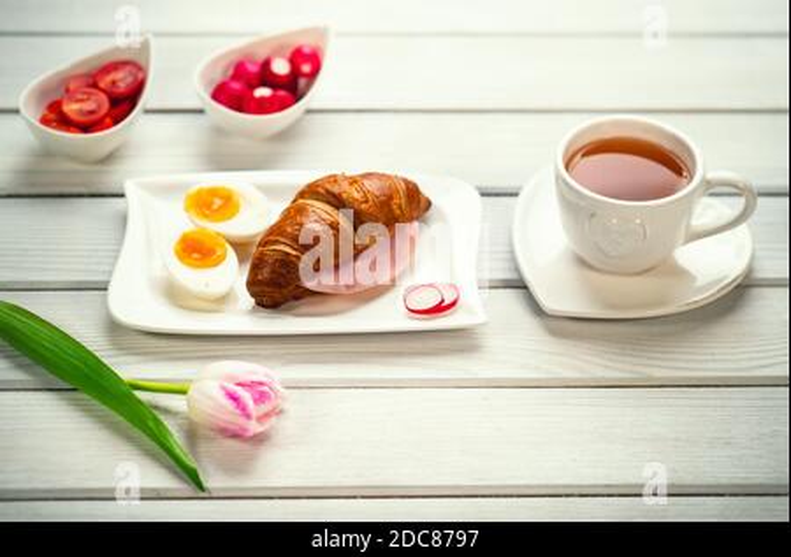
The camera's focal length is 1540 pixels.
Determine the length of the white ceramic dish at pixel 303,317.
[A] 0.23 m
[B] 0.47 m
[A] 0.23 m
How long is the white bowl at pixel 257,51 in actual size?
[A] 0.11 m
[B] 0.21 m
[A] 0.11 m
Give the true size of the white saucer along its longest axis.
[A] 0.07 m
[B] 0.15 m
[B] 0.15 m
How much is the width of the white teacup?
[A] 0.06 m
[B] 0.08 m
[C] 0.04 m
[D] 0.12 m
[D] 0.12 m
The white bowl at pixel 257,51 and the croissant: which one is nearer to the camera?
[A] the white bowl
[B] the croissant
[B] the croissant
